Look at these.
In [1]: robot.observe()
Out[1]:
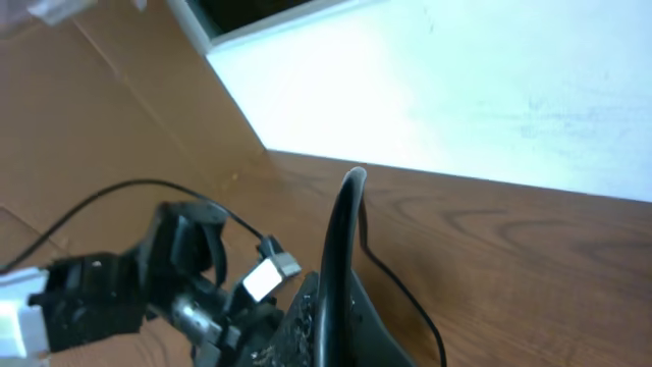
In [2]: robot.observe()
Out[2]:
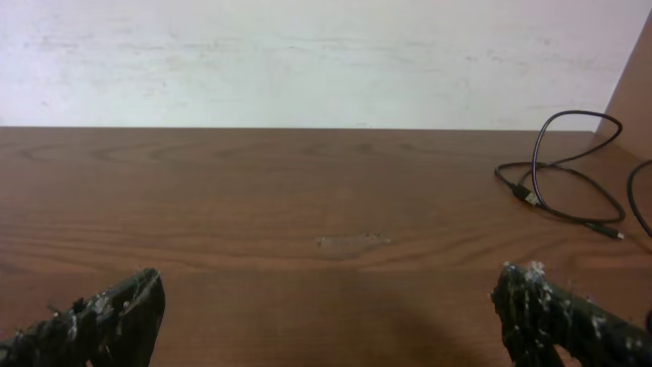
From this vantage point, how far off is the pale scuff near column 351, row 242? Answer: 35.8 centimetres.
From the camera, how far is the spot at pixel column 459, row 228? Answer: 38.0 centimetres.
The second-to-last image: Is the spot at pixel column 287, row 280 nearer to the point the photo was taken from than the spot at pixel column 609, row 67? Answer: Yes.
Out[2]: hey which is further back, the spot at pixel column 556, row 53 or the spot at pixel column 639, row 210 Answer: The spot at pixel column 556, row 53.
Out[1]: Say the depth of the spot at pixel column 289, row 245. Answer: 71.6 centimetres.
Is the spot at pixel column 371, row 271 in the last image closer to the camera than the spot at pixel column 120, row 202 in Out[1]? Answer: Yes.
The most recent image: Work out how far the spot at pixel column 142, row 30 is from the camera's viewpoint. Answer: 52.3 centimetres.
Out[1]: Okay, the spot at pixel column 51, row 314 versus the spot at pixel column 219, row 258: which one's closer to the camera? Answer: The spot at pixel column 51, row 314.
